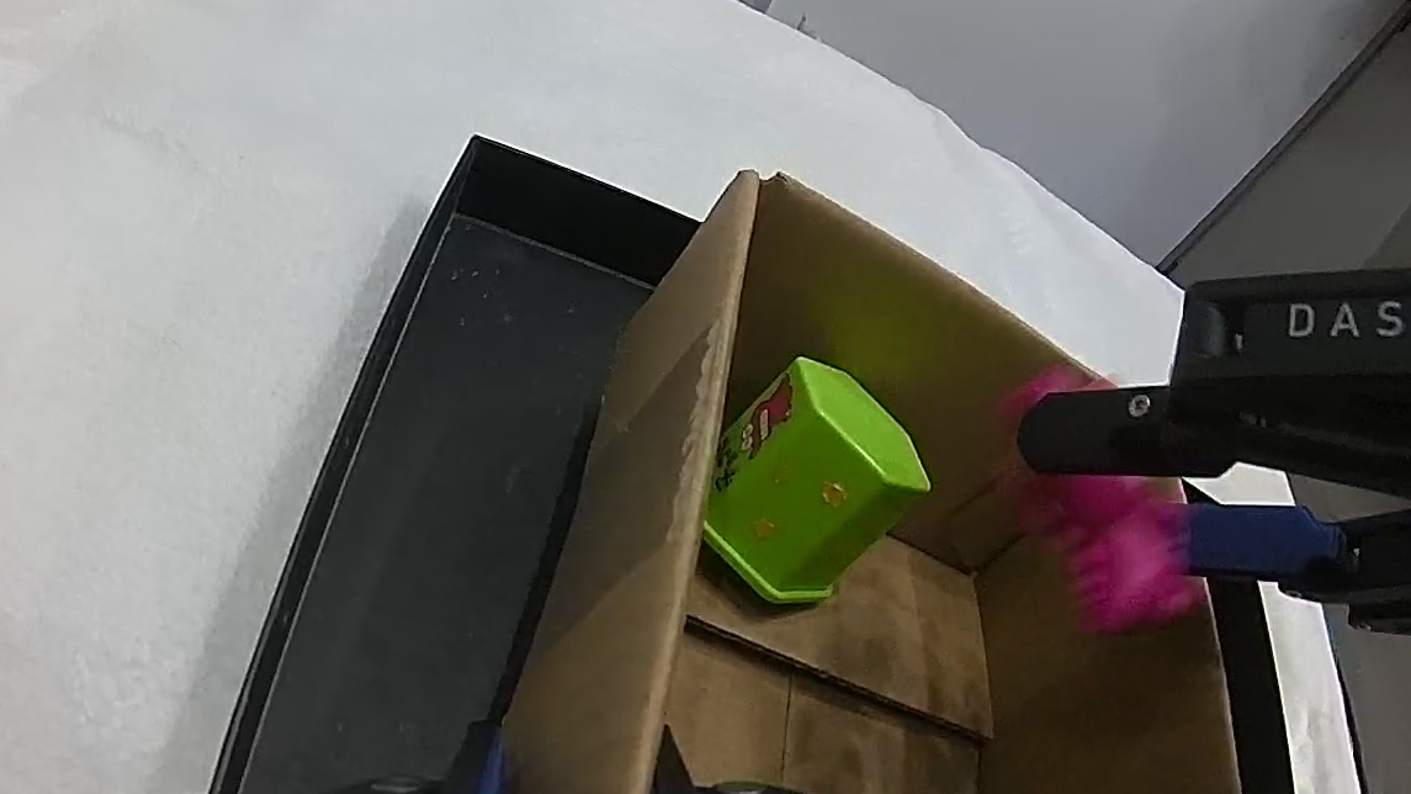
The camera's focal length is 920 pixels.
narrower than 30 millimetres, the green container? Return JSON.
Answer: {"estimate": false}
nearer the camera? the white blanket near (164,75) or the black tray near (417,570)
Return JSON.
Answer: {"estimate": "black tray"}
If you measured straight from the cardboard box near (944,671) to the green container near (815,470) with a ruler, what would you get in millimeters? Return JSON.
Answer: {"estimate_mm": 87}
